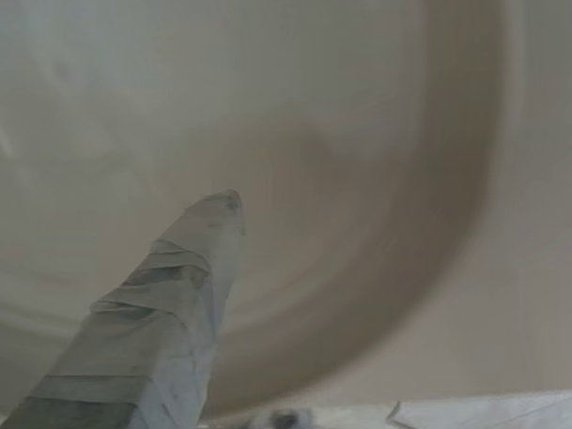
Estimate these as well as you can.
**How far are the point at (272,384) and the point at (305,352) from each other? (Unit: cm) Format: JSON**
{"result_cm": 1.3}

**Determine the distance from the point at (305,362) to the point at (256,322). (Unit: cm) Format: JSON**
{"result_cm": 1.9}

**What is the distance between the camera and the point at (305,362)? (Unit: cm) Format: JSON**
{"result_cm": 17.8}

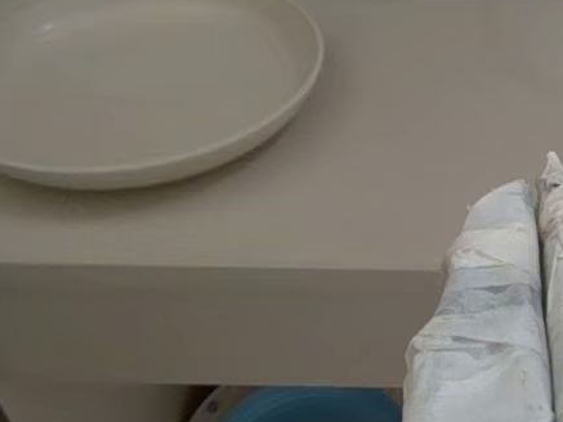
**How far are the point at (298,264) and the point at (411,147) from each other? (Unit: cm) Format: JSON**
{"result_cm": 9.5}

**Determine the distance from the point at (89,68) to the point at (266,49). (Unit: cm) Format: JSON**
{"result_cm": 9.6}

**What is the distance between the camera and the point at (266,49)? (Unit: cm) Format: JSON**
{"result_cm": 49.3}

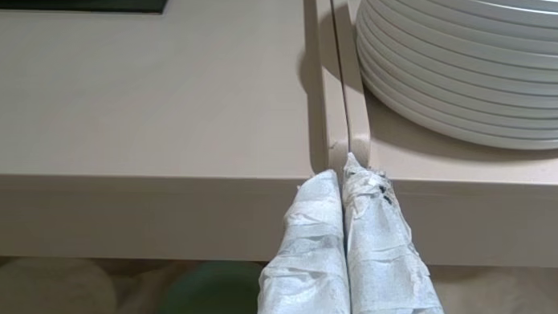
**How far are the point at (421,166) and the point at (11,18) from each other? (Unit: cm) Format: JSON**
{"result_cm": 42.8}

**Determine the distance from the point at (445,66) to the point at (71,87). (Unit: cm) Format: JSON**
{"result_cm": 29.4}

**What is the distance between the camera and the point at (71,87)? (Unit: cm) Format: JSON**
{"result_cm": 43.7}

